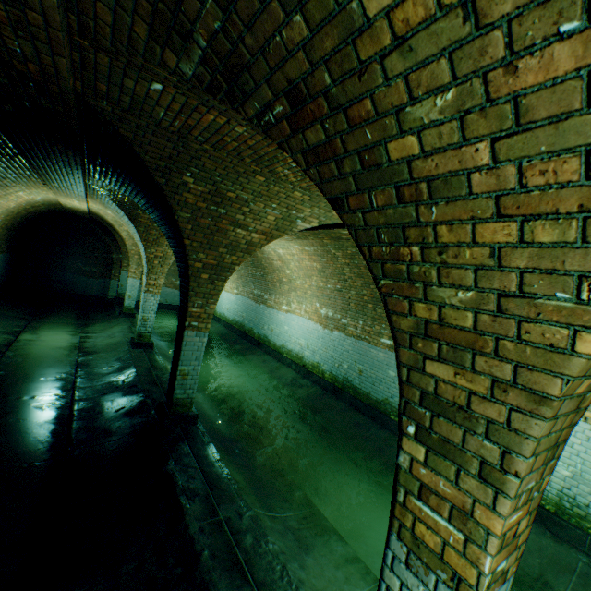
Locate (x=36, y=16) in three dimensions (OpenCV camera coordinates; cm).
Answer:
(-150, -162, 171)

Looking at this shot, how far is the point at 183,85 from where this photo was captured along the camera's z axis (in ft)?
7.22

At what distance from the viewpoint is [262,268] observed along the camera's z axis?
508 inches

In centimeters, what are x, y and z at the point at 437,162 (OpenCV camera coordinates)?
(54, -51, 112)

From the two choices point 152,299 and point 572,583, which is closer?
point 572,583

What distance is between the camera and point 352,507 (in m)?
5.00

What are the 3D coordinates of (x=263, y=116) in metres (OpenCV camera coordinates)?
(-0.18, -1.01, 1.67)

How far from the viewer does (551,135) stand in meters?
0.84

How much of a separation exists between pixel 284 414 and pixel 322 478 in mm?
2557

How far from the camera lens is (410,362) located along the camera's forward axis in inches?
61.3

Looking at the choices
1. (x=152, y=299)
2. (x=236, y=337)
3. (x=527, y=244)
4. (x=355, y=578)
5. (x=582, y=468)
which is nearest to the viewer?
(x=527, y=244)

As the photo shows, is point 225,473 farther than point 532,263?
Yes

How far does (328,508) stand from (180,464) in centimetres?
250

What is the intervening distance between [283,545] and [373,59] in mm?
4677

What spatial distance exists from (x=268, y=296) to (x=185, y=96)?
34.9ft

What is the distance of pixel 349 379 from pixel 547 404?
7.83 metres

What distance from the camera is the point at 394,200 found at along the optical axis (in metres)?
1.35

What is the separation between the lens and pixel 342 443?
678 centimetres

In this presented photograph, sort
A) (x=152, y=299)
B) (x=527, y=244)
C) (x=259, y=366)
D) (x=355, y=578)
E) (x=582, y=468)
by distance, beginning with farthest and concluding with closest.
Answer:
(x=259, y=366) → (x=152, y=299) → (x=582, y=468) → (x=355, y=578) → (x=527, y=244)

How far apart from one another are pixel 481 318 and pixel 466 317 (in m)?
0.06

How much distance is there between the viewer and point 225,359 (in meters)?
11.8

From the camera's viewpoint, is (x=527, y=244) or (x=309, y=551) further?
(x=309, y=551)

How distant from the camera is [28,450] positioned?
4.83 m
